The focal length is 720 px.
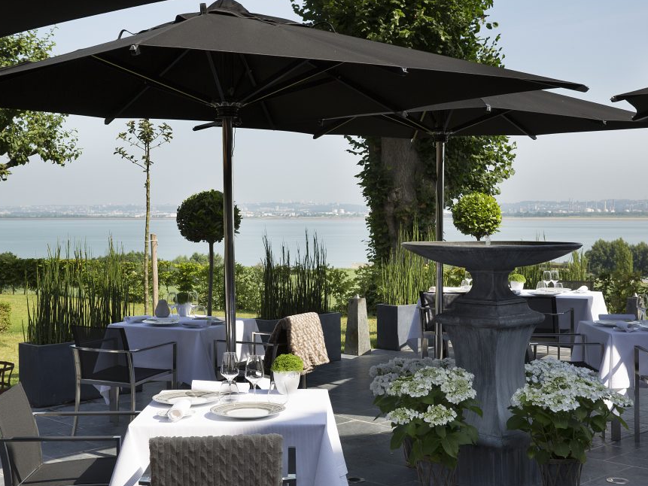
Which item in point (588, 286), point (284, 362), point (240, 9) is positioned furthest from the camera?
point (588, 286)

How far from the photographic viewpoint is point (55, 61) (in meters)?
3.44

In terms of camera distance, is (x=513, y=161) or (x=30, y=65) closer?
(x=30, y=65)

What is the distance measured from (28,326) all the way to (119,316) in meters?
0.82

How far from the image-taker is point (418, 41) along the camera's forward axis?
13.1 metres

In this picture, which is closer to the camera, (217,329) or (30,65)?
(30,65)

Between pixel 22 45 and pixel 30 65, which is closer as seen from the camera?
pixel 30 65

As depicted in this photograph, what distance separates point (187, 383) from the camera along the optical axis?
19.1ft

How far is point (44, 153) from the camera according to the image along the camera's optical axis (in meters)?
15.9

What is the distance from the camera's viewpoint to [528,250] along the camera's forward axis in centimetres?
410

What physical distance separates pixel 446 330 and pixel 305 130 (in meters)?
3.05

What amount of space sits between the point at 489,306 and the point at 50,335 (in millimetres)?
4095

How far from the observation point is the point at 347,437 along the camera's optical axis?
5.43m

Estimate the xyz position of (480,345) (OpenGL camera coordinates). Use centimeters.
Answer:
(93, -61, -431)

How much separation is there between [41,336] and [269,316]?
8.14 feet

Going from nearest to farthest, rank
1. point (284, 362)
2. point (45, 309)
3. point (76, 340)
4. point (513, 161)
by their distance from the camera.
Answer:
1. point (284, 362)
2. point (76, 340)
3. point (45, 309)
4. point (513, 161)

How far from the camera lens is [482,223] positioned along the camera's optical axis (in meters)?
10.5

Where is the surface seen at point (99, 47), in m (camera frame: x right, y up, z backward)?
(-1.11, 0.97, -3.52)

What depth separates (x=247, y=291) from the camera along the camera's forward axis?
1547cm

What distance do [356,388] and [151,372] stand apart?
2.33 meters

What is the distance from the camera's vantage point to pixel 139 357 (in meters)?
5.94

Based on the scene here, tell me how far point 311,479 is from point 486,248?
1677 mm

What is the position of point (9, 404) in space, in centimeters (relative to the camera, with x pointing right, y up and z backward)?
(-140, -72, -315)
